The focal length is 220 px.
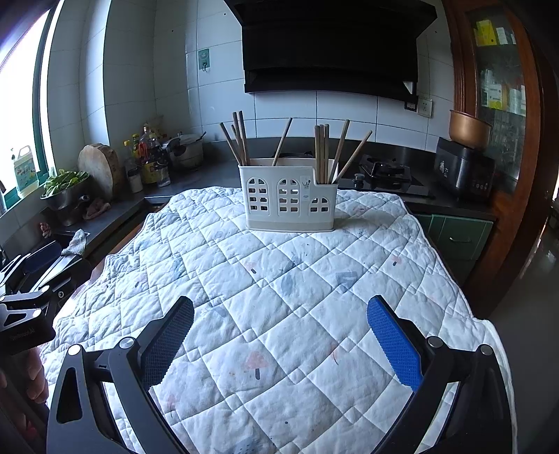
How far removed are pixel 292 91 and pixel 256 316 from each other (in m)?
1.111

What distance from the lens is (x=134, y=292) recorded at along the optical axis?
1.035ft

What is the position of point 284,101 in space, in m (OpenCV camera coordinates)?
(0.030, -0.731, 0.985)

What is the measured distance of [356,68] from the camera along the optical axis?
758mm

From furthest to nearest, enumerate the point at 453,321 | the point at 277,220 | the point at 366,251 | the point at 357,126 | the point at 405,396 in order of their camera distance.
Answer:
1. the point at 357,126
2. the point at 277,220
3. the point at 366,251
4. the point at 453,321
5. the point at 405,396

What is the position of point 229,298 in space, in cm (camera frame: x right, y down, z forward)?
(-7.6, 9.3, 31.7)

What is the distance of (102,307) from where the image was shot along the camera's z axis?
281mm

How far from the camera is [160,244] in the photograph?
0.443 m

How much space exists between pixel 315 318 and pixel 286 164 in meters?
0.317

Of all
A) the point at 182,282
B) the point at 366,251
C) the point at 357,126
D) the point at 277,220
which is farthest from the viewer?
the point at 357,126

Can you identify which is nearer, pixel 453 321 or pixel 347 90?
pixel 453 321

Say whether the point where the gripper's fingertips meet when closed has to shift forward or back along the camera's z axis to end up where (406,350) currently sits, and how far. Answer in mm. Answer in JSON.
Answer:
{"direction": "back", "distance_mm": 64}

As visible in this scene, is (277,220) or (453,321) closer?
(453,321)

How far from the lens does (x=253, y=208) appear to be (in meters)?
0.455

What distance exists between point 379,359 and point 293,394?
0.112 m

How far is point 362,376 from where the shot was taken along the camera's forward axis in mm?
198

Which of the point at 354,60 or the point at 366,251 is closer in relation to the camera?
the point at 366,251

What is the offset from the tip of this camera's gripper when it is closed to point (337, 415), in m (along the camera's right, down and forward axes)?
(0.061, 0.151, 0.033)

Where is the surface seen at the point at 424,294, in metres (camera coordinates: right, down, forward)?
(0.243, 0.095, 0.289)

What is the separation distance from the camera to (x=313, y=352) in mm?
235

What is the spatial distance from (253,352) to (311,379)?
0.078 metres

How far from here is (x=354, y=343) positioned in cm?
24.1

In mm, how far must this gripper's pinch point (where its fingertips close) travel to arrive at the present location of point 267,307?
180

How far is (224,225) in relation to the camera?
0.495m

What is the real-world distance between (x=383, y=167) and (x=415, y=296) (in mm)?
712

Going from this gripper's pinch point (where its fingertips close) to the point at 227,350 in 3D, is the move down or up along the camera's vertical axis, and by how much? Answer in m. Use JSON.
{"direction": "down", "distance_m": 0.105}

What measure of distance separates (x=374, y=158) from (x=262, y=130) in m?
0.621
